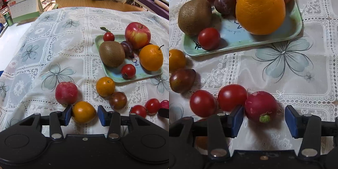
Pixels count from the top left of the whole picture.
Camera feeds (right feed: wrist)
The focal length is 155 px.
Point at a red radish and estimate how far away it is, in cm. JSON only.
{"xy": [261, 107], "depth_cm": 15.3}
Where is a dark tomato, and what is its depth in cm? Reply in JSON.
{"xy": [181, 80], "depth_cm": 19.0}
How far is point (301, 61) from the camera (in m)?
0.19
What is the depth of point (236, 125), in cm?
10.5
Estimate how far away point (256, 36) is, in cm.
22.2
